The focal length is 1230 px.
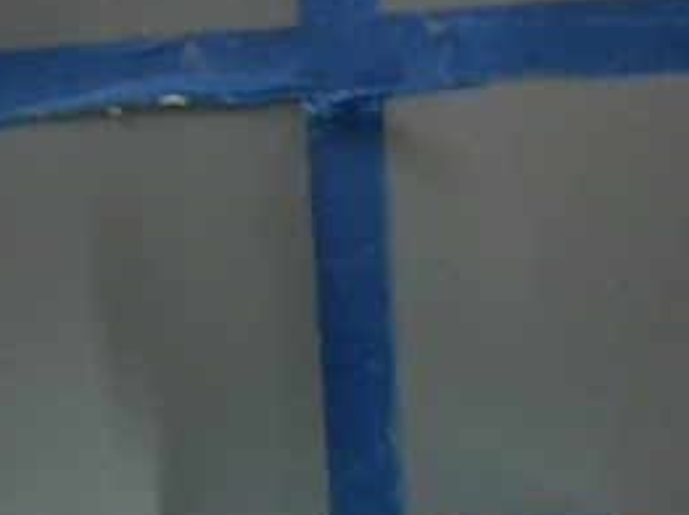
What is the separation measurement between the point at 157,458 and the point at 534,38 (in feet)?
0.24

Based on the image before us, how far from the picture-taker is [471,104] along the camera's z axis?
158 millimetres

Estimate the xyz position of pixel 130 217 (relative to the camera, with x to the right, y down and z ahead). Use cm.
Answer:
(-2.8, -0.5, 16.1)

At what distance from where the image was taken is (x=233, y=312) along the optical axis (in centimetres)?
16.2

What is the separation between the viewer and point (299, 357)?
0.16m

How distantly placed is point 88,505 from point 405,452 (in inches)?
1.74

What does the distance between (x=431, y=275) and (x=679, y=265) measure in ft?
0.10

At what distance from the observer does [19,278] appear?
0.16 m

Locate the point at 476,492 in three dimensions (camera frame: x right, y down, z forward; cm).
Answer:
(1.8, 3.2, 16.5)

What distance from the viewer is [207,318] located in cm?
16.3

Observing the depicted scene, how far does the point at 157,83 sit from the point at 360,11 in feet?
0.09

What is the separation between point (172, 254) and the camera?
0.16 m

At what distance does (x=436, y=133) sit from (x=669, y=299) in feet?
0.12

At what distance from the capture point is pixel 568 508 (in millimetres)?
165

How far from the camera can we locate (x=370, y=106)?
15.6 centimetres

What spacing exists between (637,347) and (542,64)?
3.9cm

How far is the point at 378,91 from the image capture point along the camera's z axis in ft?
0.51

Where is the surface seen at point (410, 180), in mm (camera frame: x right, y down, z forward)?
(8, -10, 159)
